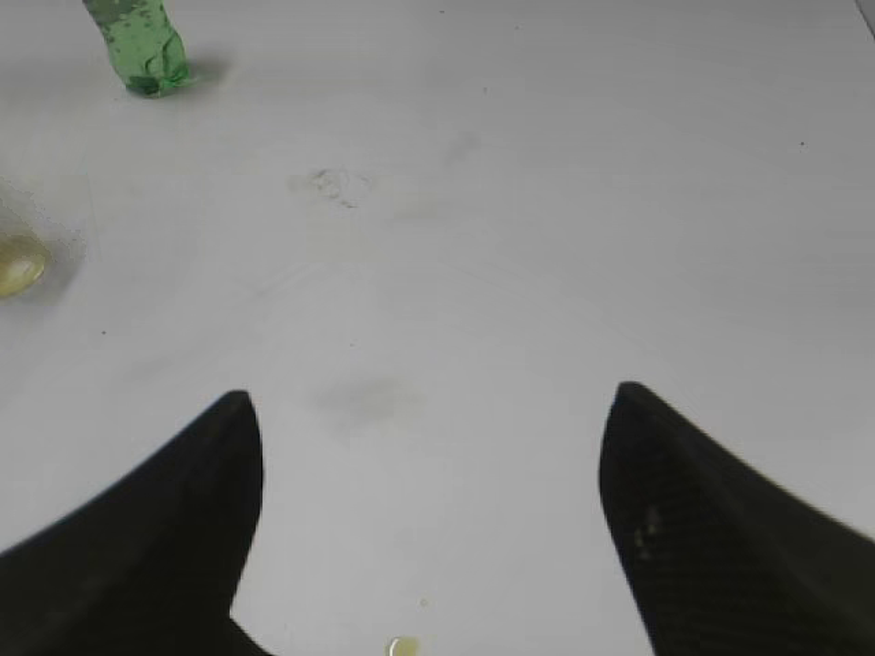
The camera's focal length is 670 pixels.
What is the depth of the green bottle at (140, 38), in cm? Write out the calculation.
Physical span ≈ 5.3 cm
Opposite edges: (110, 53), (171, 25)
Span in the image = √((171 - 110)² + (53 - 25)²) = 67 px
Distance from the camera = focal length × physical span / span in the image = 670 × 5.3 / 67 = 53.0 cm
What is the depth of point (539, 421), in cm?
36.0
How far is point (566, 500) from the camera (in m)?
0.333
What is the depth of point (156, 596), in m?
0.075
